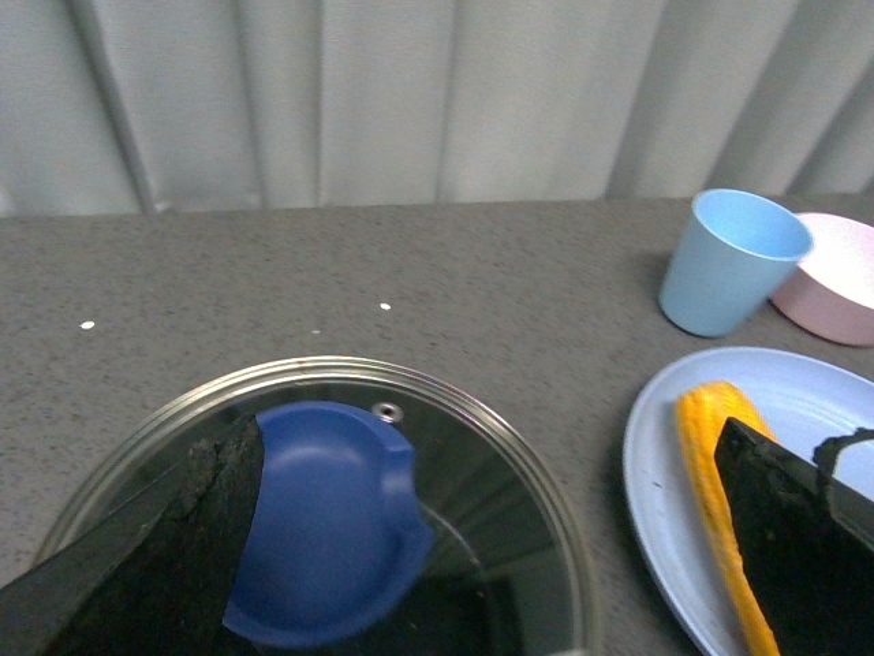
[request] How much should the claw move across and up or down to aim at the blue knob at (328, 525) (centimeters)? Return JSON. Positive means right and down.
[reply] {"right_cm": -3.7, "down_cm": 4.0}
[request] How far is it, along the gripper's heading, from the fingertips to the blue knob at (328, 525) (centimeters)? Return JSON.
[reply] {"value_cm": 1.4}
